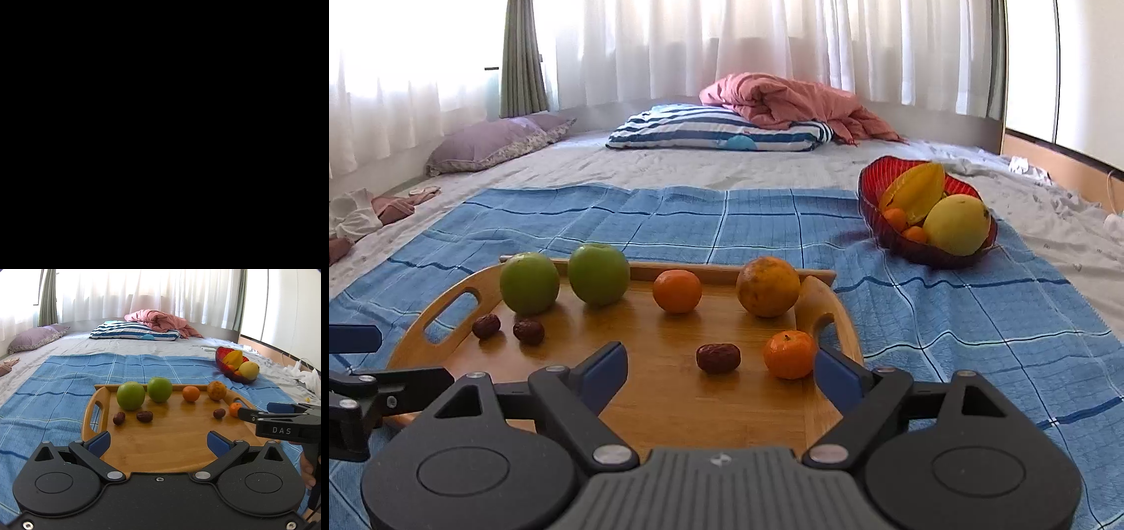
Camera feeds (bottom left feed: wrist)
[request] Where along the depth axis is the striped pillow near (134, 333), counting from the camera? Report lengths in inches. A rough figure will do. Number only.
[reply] 41
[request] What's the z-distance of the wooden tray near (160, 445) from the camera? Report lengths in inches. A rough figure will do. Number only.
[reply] 9
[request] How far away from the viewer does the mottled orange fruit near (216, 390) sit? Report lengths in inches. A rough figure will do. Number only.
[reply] 14
